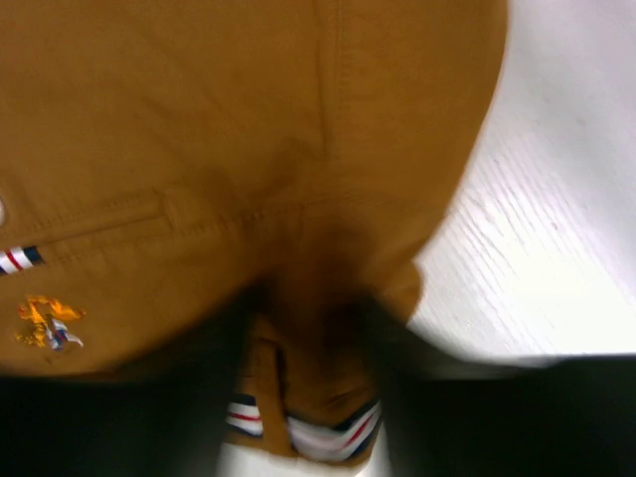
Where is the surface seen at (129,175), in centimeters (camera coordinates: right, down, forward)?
(-8.3, -2.9, 17.1)

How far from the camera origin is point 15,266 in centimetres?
16.1

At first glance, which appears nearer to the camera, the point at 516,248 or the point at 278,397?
the point at 278,397

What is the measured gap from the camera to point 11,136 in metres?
0.169

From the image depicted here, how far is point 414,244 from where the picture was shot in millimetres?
196

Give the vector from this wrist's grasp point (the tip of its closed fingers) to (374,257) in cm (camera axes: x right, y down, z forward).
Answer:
(3.0, -1.2, 2.9)

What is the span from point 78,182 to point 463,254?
190mm

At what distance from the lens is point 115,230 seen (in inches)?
6.53

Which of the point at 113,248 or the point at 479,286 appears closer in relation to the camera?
the point at 113,248

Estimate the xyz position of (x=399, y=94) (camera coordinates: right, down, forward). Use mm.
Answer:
(37, -67, 180)

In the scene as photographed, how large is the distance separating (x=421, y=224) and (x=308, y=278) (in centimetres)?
6.7

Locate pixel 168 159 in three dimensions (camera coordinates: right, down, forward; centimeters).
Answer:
(-6.7, -3.6, 17.3)

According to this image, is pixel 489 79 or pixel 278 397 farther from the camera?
pixel 489 79

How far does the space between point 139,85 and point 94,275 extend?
8.5 cm

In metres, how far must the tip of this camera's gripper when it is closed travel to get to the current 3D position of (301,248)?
0.026

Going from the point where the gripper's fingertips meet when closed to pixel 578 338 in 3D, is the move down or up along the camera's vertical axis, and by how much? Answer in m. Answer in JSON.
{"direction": "down", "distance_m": 0.030}

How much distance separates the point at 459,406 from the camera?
0.132 ft

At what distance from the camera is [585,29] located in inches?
8.07

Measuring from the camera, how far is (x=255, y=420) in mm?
151

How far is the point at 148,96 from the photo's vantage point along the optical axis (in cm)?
17.4

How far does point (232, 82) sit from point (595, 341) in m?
0.217

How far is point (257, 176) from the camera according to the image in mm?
173

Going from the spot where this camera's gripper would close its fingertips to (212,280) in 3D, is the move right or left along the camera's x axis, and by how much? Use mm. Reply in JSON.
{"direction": "left", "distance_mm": 41}

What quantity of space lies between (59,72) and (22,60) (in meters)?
0.016

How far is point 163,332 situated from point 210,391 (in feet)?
0.320
